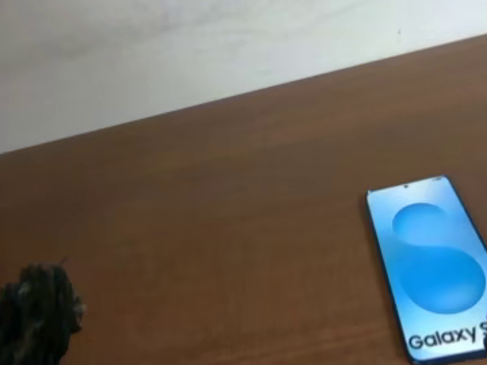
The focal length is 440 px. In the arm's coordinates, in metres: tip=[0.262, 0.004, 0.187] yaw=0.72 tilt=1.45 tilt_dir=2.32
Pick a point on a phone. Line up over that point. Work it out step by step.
Phone: at (437, 258)
Going straight down, the gripper lands: below the picture
Offset right in the picture ≈ 0.061 m
Offset up in the picture ≈ 0.159 m
Picture right, in the arm's axes = (cos(yaw), sin(yaw)) = (cos(0.72), sin(0.72)) = (0.752, 0.659)
Picture up, in the arm's axes = (-sin(yaw), cos(yaw)) = (-0.659, 0.752)
Move = offset right * picture right + offset up * picture up = 0.061 * (0.752, 0.659) + 0.159 * (-0.659, 0.752) = (-0.059, 0.160) m
Goal = tip + move = (0.262, 0.004) + (-0.059, 0.160) = (0.203, 0.164) m
Length of the move = sqrt((-0.059)^2 + 0.160^2) = 0.171 m
Lined up to begin with (within 0.02 m)? 0.171 >= 0.02, so no
